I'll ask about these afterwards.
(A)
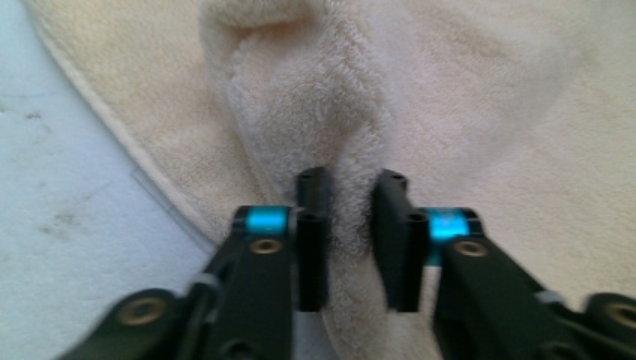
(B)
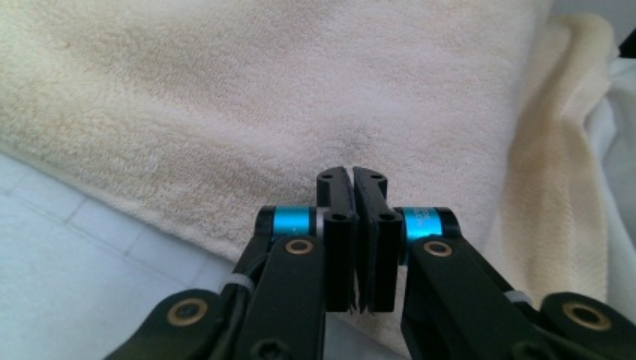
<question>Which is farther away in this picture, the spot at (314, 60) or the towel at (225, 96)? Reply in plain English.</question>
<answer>Farther: the spot at (314, 60)</answer>
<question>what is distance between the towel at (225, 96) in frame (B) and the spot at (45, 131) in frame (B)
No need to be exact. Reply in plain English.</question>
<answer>approx 67 mm</answer>
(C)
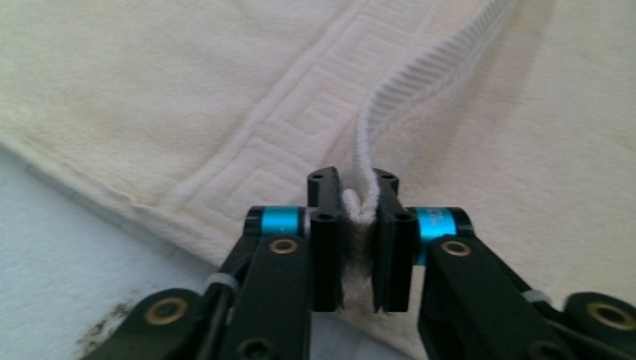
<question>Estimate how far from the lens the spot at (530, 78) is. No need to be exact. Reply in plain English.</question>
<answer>It's roughly 170 mm from the lens.</answer>
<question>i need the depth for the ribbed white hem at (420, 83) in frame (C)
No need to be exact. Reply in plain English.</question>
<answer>145 mm.</answer>
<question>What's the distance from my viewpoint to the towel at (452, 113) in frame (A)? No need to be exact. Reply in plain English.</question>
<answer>151 mm from the camera.</answer>
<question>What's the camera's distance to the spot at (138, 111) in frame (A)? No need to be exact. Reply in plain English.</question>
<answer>I'd estimate 143 mm.</answer>
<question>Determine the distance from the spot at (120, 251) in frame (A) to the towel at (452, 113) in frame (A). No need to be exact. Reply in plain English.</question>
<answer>About 149 mm.</answer>
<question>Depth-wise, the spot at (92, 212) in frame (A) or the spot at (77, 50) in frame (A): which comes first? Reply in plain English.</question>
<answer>The spot at (92, 212) in frame (A).</answer>
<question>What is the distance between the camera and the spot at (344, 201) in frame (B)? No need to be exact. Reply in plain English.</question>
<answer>The depth is 86 mm.</answer>
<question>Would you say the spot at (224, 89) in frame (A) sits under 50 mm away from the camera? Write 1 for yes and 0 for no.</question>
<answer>0</answer>
